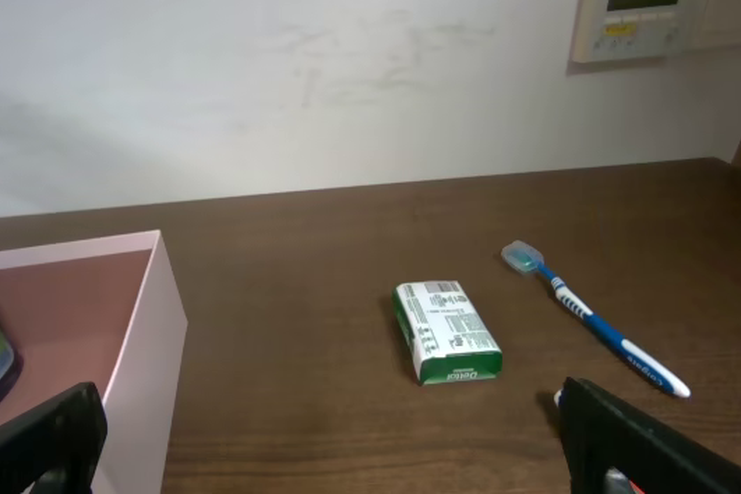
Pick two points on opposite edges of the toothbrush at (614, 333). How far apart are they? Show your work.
True span: about 18.6 cm
Opposite edges: (508, 245), (689, 395)
Apparent span = sqrt((689 - 508)^2 + (395 - 245)^2) = 235 px
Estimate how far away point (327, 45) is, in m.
0.545
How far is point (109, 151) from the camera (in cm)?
59.4
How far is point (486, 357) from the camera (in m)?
0.302
